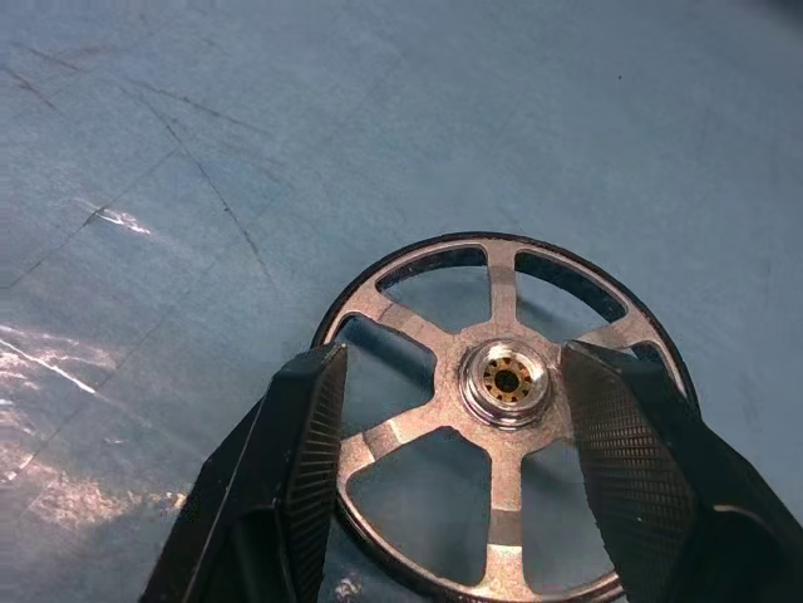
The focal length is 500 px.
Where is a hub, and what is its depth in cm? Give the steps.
Location: (503, 376)
Edges: (486, 421), (520, 342)
Span in the image = sqrt((520 - 486)^2 + (421 - 342)^2) = 86 px
True span ≈ 1.8 cm
Distance = focal length * true span / span in the image = 500 * 1.8 / 86 = 10.5 cm
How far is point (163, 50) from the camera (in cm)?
16.0
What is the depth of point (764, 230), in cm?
20.6
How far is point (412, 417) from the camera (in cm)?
10.1
